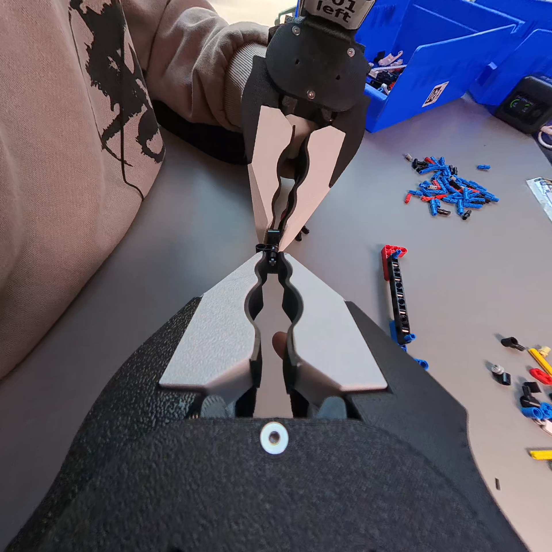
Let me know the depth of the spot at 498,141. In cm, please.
37.7cm
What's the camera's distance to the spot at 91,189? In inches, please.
7.5in
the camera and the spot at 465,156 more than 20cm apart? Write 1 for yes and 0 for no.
1
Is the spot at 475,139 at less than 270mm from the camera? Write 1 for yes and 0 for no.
0
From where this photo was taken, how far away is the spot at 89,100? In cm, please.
18.5cm
